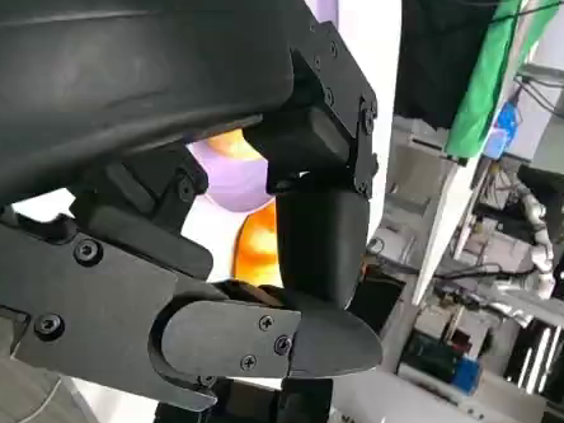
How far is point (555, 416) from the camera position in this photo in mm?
4364

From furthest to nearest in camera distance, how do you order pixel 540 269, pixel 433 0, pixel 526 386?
pixel 526 386 > pixel 540 269 > pixel 433 0

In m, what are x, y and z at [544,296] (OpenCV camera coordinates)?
(1.164, 0.379, 2.154)

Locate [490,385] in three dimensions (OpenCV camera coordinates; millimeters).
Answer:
(1976, 1654, 4573)

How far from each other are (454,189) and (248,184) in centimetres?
100.0

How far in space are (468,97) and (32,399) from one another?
1.33 metres

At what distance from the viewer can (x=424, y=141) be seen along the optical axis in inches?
42.95

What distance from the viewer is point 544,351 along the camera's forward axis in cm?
457.5

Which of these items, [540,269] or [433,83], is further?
[540,269]

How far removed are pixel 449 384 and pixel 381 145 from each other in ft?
14.68

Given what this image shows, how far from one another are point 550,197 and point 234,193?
2614mm

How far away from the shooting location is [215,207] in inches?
15.51

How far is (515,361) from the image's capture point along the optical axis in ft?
15.33

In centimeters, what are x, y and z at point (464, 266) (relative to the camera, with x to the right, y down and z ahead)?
(87.1, 26.3, 235.3)

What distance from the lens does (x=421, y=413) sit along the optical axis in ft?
9.74

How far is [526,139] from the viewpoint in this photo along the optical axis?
2245mm

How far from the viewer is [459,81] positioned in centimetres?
96.0

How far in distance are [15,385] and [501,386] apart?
4.43 m

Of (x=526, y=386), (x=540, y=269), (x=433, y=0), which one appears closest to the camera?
(x=433, y=0)

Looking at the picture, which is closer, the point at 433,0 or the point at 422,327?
the point at 433,0

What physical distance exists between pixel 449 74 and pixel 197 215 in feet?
2.46

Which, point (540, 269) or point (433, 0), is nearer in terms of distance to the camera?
point (433, 0)

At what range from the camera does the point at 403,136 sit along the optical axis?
3.644ft
